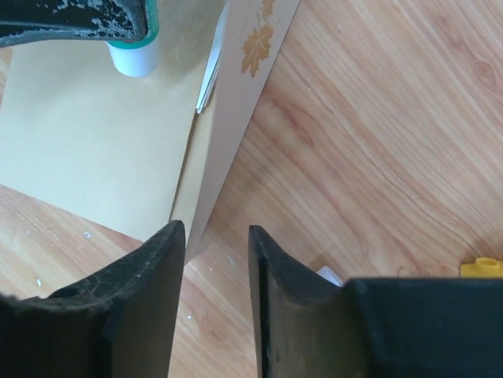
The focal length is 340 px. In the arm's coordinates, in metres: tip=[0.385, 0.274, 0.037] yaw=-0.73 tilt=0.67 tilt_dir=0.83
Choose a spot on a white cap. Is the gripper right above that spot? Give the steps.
White cap: pixel (134, 61)
Spot straight below the gripper: (217, 216)
Error right in the picture ≈ -0.026 m
Error up in the picture ≈ 0.068 m
Picture right, in the arm's axes = (cos(yaw), sin(yaw)) = (cos(-0.73), sin(-0.73)) = (0.745, -0.667)
Picture up, in the arm's axes = (-sin(yaw), cos(yaw)) = (0.667, 0.745)
Move = error right * picture right + error up * picture up = -0.026 * (0.745, -0.667) + 0.068 * (0.667, 0.745) = (0.026, 0.068) m
New position = tip + move = (0.385, 0.274) + (0.026, 0.068) = (0.411, 0.342) m
Distance to move = sqrt(0.026^2 + 0.068^2) = 0.073 m
Lined up (within 0.02 m)? 0.073 >= 0.02, so no
